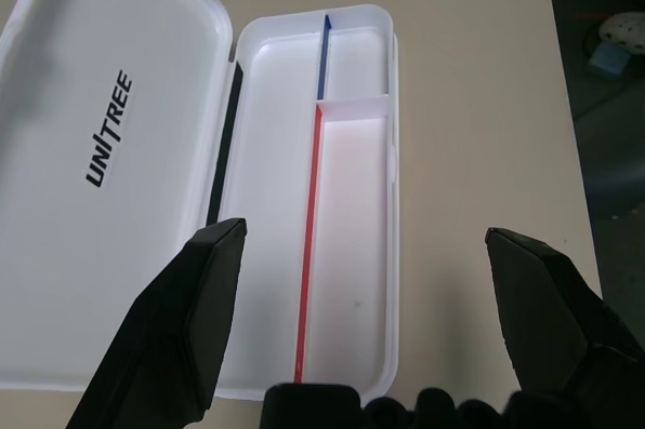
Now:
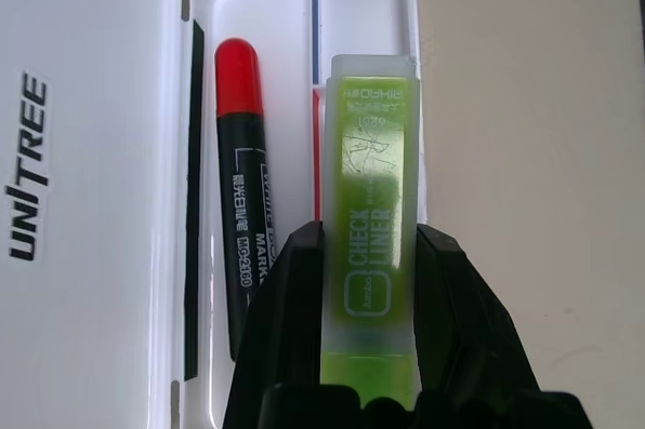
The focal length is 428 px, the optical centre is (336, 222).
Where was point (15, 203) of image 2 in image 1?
[97, 146]
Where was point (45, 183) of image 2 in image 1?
[118, 140]
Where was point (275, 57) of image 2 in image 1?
[292, 90]
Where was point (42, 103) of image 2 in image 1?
[127, 90]
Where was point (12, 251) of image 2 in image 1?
[87, 176]
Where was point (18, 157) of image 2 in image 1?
[105, 118]
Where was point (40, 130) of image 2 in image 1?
[122, 106]
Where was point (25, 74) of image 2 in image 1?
[121, 70]
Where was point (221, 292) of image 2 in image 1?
hidden
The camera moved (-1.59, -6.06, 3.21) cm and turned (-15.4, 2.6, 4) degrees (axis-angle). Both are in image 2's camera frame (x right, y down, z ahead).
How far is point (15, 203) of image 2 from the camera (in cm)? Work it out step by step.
Match in image 1: (97, 146)
Lens distortion: small
Without the rotation = (97, 146) rotated by (15.4, -2.6, -4) degrees = (39, 34)
Parallax in y = 34 - 203 = -169 px
Pixels from centre = 34 - 222 = -188 px
Depth = (focal length * move down - pixels from centre * move ahead) / parallax = (428 * (-6.06) - (-188) * 3.21) / (-169) = (-2593.68 - (-603.48)) / (-169) = -1990.2 / (-169) = 11.8 cm
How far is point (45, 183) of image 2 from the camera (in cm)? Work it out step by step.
Match in image 1: (118, 140)
Lens distortion: small
Without the rotation = (118, 140) rotated by (15.4, -2.6, -4) degrees = (61, 26)
Parallax in y = 26 - 183 = -157 px
Pixels from centre = 26 - 222 = -196 px
Depth = (focal length * move down - pixels from centre * move ahead) / parallax = (428 * (-6.06) - (-196) * 3.21) / (-157) = (-2593.68 - (-629.16)) / (-157) = -1964.52 / (-157) = 12.5 cm
